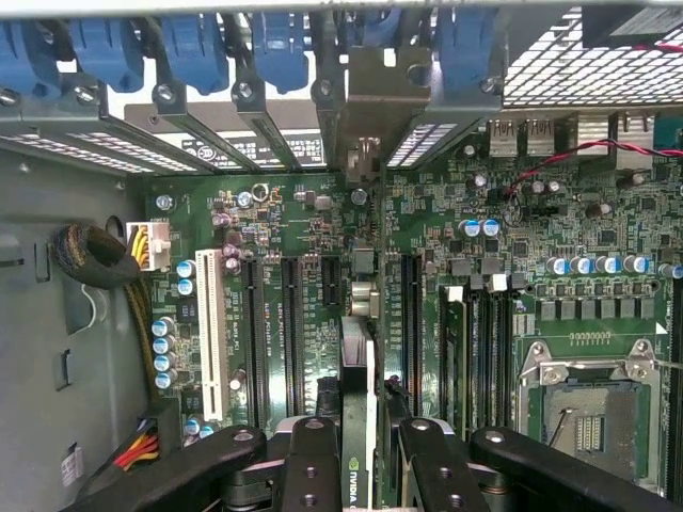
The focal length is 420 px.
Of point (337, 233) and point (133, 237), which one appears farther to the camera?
point (337, 233)

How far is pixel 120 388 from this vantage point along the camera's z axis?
0.199 meters

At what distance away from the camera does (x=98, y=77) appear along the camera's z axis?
0.317 feet

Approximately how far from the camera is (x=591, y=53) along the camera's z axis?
4.76 inches

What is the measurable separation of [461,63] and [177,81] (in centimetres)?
6.9

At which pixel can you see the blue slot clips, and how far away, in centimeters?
(196, 47), 9.1 centimeters

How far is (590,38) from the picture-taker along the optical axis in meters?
0.088

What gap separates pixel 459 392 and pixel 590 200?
0.121 metres

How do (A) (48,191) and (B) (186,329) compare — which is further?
(B) (186,329)

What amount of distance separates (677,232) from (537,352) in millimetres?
96

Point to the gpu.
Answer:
(356,352)

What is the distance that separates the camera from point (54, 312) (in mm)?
158

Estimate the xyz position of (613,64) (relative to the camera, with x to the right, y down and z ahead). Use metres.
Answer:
(0.085, -0.062, 0.130)

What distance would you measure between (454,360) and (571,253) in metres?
0.083

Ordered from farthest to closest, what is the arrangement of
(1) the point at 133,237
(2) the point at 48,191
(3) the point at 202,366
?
(3) the point at 202,366 > (1) the point at 133,237 > (2) the point at 48,191

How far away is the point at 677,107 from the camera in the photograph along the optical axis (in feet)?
0.587

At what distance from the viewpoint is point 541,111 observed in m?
0.180

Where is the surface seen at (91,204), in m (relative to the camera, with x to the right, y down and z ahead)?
(-0.108, -0.025, 0.181)

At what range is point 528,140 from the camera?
0.198 meters
